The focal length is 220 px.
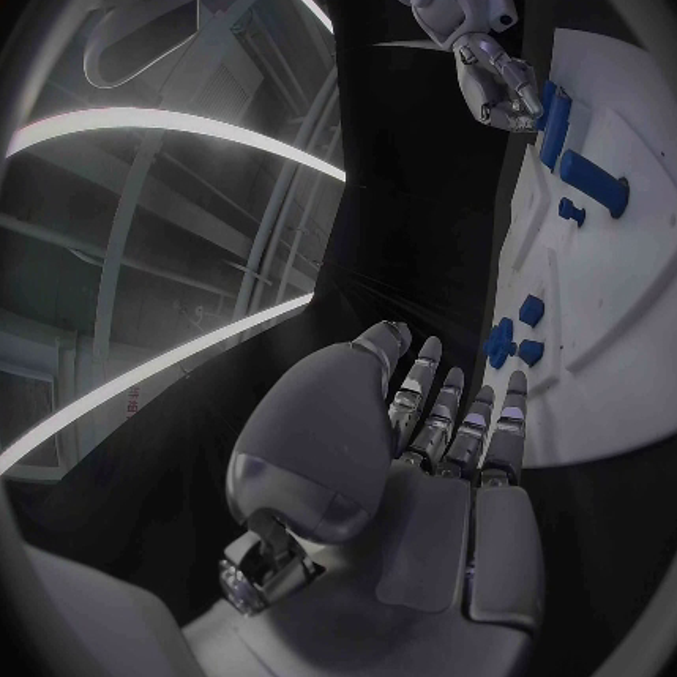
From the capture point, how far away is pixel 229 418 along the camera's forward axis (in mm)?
796

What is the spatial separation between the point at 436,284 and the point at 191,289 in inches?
97.13

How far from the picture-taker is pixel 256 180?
7.407 ft

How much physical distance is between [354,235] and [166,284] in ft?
6.862

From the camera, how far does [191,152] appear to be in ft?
5.240

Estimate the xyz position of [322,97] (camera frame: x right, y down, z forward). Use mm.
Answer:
(-246, -2359, 1967)

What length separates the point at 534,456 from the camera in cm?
9.0

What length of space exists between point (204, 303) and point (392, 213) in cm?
218.8

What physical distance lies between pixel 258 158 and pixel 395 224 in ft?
6.527

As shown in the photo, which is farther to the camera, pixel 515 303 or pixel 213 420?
pixel 213 420

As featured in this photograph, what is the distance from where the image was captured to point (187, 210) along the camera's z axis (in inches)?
62.71

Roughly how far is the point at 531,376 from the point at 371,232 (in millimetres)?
1439

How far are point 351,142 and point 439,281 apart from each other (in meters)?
1.043

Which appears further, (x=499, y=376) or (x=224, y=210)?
(x=224, y=210)

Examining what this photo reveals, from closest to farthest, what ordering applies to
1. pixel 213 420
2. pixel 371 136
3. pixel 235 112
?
1. pixel 213 420
2. pixel 371 136
3. pixel 235 112

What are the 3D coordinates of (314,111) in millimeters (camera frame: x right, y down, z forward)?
(-332, -2187, 2009)

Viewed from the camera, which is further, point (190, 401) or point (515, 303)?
point (190, 401)

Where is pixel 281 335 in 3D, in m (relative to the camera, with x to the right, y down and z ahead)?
(-0.316, -0.014, 1.166)

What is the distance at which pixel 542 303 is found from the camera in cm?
12.4

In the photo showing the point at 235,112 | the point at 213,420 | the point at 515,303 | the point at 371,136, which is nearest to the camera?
the point at 515,303

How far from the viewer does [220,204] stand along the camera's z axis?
2.041 metres

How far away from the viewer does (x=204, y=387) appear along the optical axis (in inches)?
34.57

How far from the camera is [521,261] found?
20.0 centimetres
